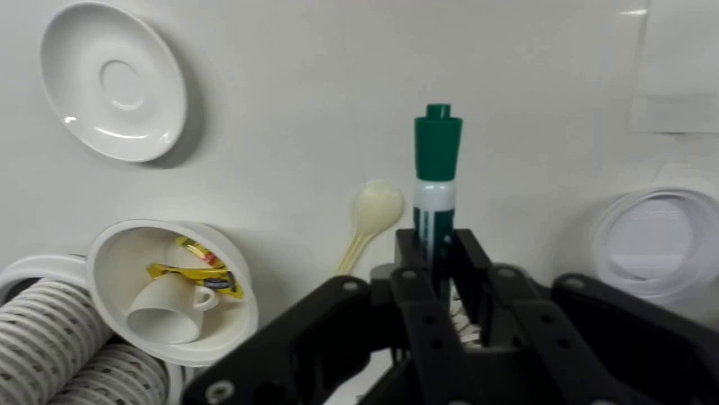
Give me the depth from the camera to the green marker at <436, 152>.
Close to 0.151 metres.
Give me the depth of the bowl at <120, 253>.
Close to 0.367 metres.
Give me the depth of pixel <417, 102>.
Close to 0.308 metres.
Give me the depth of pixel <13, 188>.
Close to 0.402 metres.
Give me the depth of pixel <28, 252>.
Close to 0.433 metres.
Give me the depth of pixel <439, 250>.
Close to 0.162 metres.
